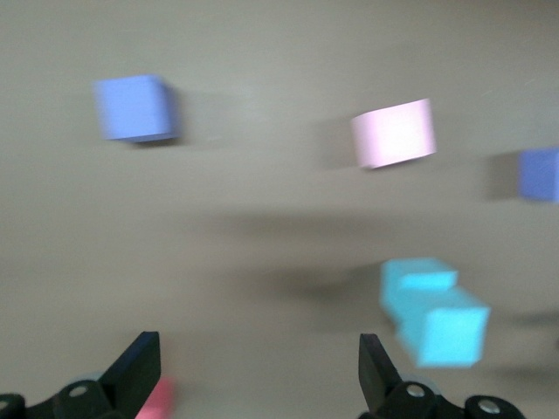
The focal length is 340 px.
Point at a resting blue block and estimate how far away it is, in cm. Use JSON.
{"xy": [538, 165], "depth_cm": 40.2}
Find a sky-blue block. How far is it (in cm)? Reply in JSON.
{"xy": [439, 319], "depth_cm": 32.8}
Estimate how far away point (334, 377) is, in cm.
46.6
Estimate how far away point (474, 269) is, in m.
0.45
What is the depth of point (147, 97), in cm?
33.7
